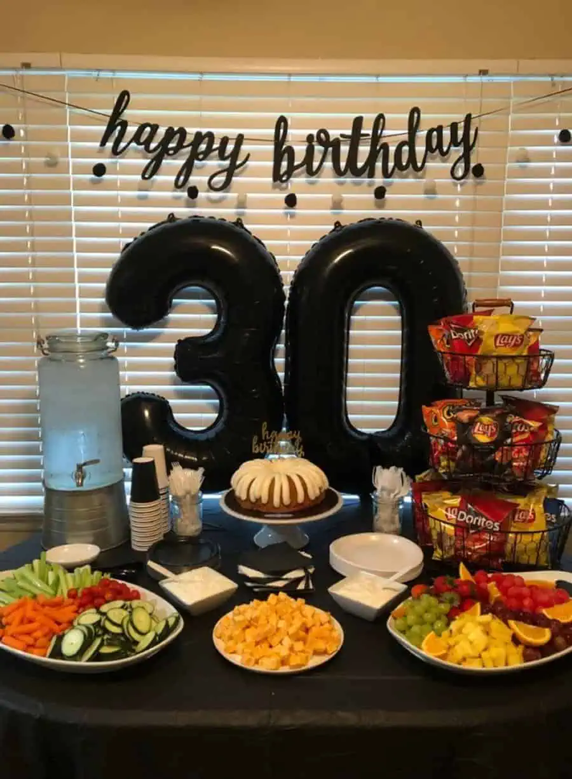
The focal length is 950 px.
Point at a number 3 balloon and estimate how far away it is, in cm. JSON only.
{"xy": [209, 352], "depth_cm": 261.9}
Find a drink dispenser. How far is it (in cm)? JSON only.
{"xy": [81, 441], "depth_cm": 249.5}
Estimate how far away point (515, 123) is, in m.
2.699
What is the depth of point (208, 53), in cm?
265.9
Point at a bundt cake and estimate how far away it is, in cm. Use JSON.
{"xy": [278, 484], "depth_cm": 231.7}
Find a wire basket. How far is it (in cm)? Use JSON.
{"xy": [499, 544], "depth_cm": 223.1}
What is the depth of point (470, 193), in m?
2.728
